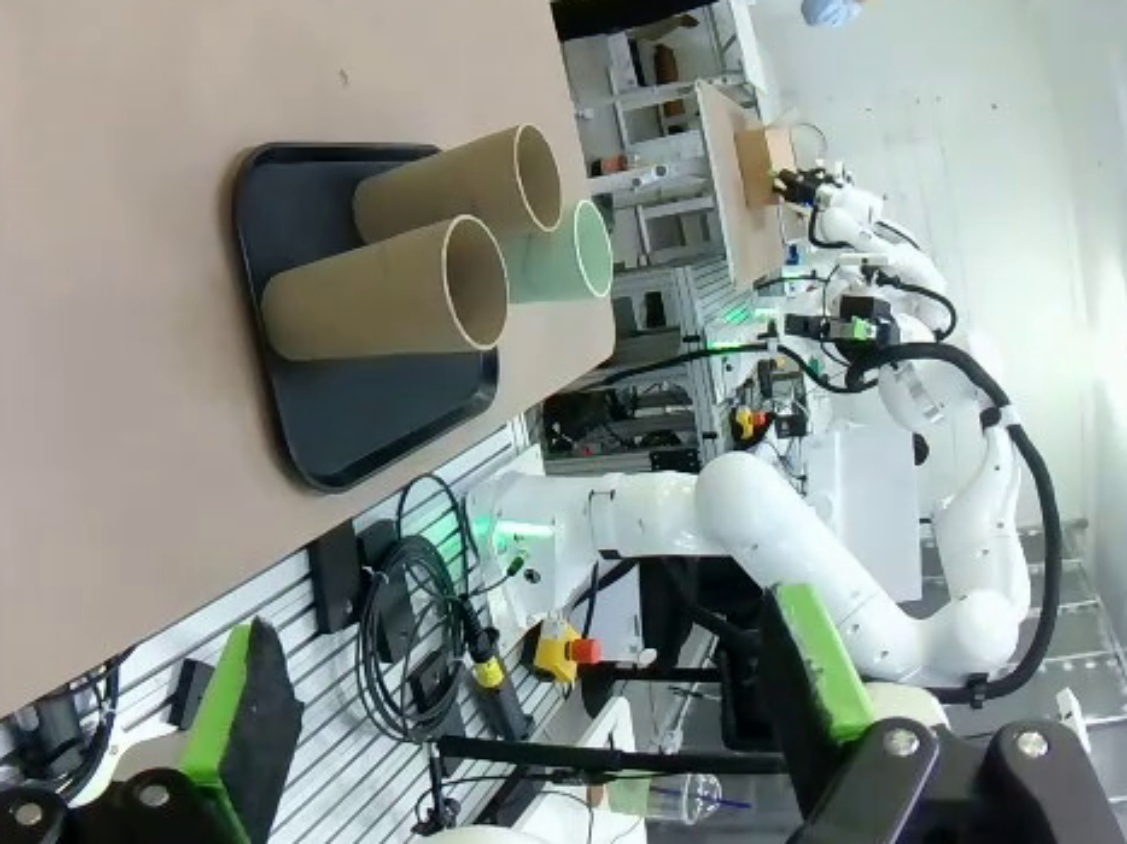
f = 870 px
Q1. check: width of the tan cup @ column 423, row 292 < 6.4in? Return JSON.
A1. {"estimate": true}

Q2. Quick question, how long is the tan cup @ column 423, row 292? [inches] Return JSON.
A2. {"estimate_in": 6.8}

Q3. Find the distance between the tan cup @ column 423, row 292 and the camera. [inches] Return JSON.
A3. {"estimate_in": 20.7}

